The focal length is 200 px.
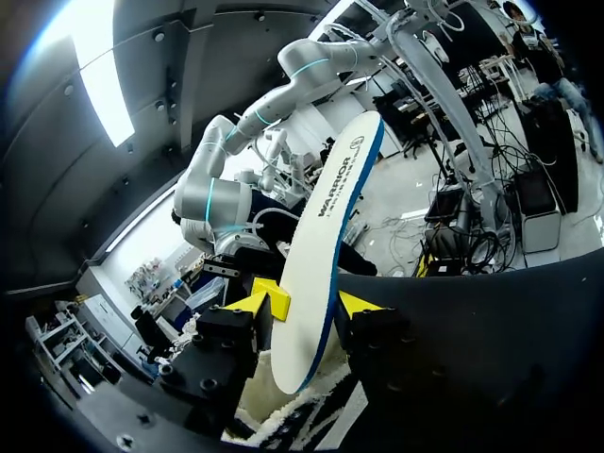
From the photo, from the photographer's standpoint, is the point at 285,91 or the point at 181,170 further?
the point at 181,170

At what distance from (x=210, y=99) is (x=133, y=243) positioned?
11.813ft

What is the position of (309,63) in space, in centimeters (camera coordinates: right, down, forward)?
(1.3, -40.4, 39.1)

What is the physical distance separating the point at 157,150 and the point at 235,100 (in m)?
2.14

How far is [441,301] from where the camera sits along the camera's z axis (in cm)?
16.1

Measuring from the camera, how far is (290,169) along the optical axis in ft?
6.12

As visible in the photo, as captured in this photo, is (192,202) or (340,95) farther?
(340,95)

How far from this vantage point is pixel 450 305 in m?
0.15

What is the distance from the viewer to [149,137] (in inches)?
106.58

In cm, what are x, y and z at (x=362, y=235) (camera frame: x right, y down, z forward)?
(62.2, 14.1, 204.6)

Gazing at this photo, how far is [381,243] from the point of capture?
1694mm

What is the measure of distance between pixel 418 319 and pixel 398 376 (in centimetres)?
15.1

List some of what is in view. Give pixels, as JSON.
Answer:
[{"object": "insole", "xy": [326, 235]}]

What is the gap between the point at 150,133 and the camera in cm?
264.9

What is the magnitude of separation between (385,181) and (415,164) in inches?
21.89

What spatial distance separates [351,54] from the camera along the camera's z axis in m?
0.48

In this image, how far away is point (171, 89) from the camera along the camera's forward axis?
6.890 ft

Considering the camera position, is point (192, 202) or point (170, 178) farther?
point (170, 178)
